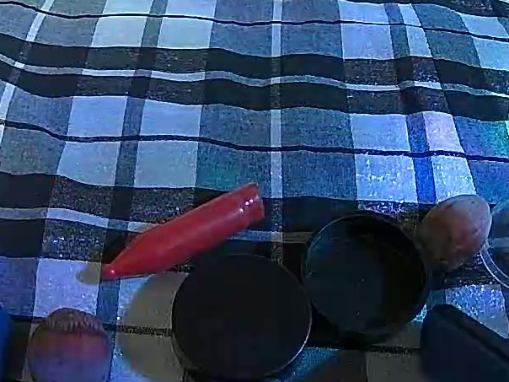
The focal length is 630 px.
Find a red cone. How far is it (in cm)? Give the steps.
Position in the image: (187, 231)
Edge pixels: (102, 276), (262, 200)
Apparent size = sqrt((262 - 102)**2 + (276 - 200)**2) = 177 px
Physical size ~ 4.6 cm
Distance from the camera = focal length * physical size / apparent size = 630 * 4.6 / 177 = 16.4 cm
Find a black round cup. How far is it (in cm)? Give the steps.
Position in the image: (366, 277)
Edge pixels: (319, 230), (408, 322)
Apparent size = sqrt((408 - 319)**2 + (322 - 230)**2) = 128 px
Physical size ~ 3.2 cm
Distance from the camera = focal length * physical size / apparent size = 630 * 3.2 / 128 = 15.8 cm
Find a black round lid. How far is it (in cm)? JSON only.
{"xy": [242, 318], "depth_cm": 14.4}
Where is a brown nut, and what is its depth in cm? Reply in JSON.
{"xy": [69, 356], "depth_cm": 13.7}
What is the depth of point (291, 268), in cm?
16.2
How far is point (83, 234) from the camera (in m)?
0.169
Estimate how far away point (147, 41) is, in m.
0.220
